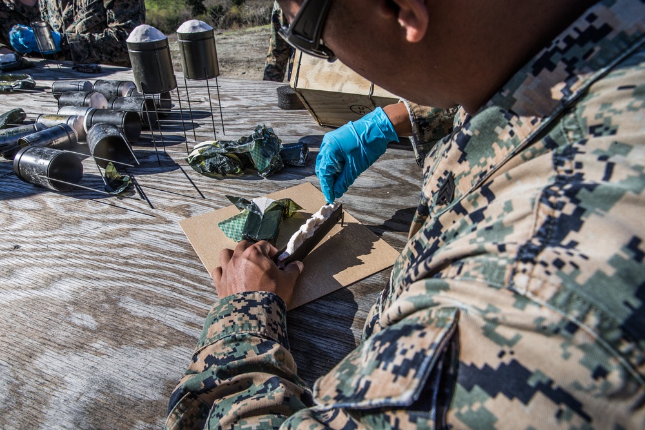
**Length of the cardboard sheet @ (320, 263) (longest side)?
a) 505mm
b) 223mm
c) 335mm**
c)

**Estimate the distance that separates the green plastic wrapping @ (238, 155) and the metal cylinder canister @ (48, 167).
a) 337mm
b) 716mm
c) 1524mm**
a)

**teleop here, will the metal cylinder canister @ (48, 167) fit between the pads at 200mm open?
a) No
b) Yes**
b)

